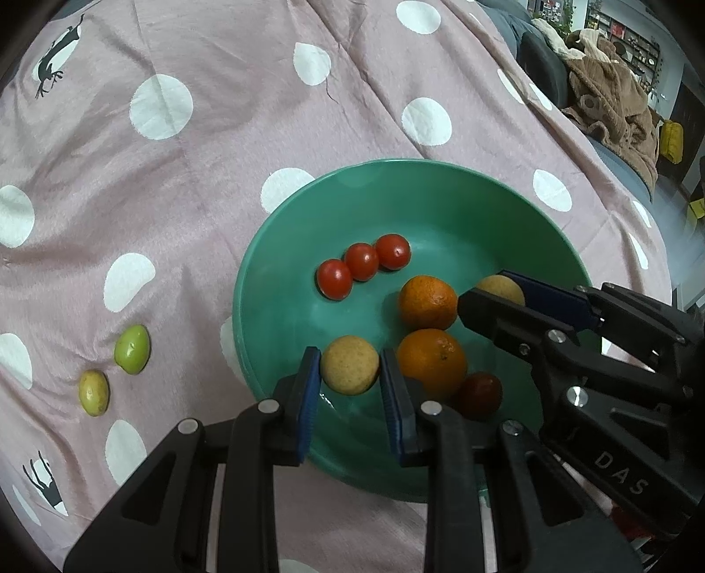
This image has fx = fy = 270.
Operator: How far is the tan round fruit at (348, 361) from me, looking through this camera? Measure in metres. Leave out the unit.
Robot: 0.105
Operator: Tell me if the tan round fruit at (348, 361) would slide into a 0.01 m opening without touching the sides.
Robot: nope
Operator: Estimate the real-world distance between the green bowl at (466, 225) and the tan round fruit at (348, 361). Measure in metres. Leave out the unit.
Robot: 0.161
